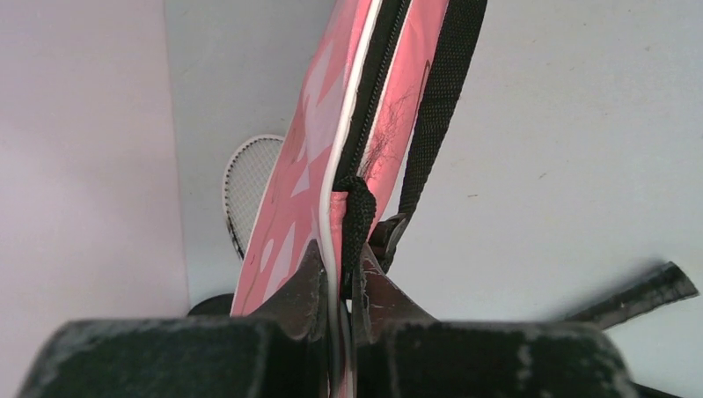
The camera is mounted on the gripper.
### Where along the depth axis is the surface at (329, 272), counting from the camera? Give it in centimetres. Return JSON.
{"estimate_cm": 10.6}

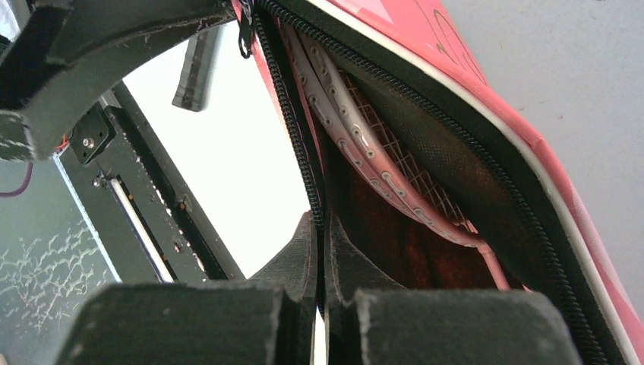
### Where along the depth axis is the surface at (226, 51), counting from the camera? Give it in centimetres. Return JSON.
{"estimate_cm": 37.3}

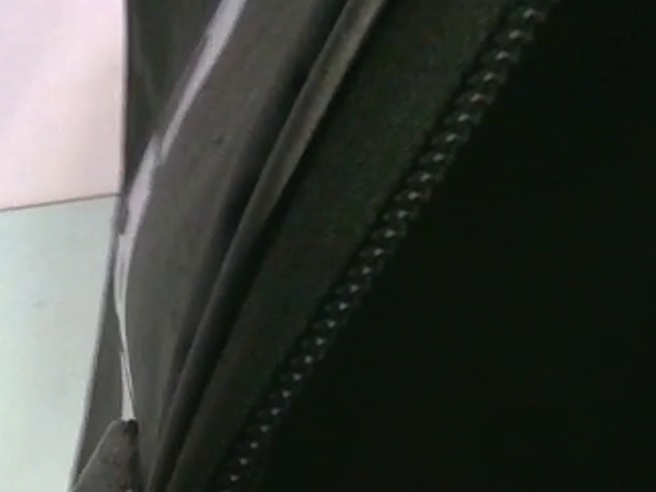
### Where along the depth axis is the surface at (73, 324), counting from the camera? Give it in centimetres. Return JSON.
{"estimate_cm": 51.6}

